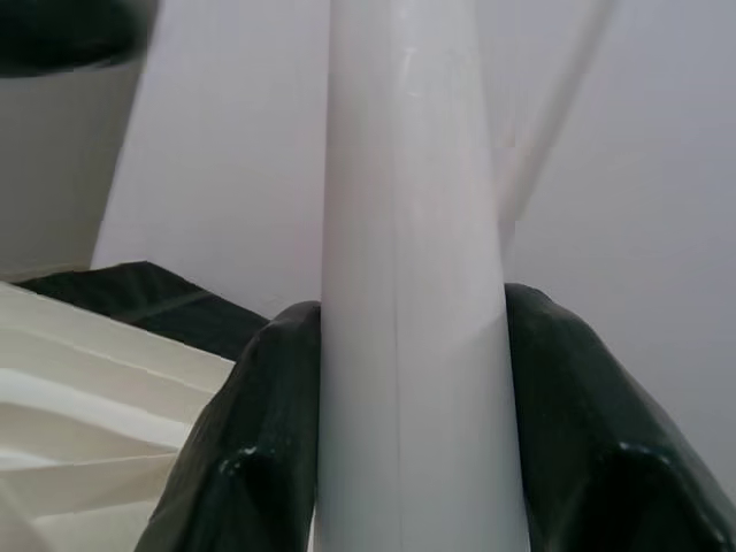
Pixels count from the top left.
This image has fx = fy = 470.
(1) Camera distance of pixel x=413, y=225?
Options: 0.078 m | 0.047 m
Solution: 0.078 m
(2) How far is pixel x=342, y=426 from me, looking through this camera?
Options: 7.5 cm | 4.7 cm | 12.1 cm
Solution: 7.5 cm
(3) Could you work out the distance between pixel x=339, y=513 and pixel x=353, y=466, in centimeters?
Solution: 0.8 cm
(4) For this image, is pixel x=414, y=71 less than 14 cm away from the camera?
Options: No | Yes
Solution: Yes
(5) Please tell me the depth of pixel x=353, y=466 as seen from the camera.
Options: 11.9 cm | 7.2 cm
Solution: 7.2 cm
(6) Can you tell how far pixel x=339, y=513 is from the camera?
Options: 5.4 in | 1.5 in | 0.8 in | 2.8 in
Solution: 2.8 in
